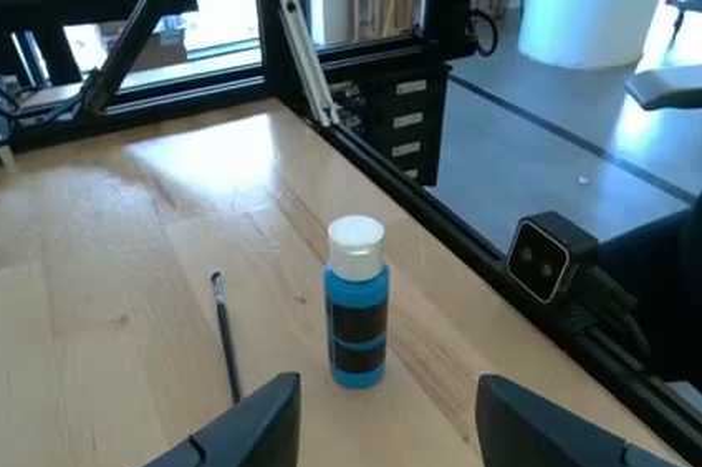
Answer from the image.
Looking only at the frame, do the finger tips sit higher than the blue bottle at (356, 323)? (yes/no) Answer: No.
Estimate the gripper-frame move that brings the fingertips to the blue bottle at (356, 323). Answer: 1 mm to the left, then 49 mm down, then 161 mm forward.
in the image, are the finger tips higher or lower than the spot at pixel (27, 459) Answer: Higher.
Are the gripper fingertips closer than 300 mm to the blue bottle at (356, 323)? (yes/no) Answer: Yes.
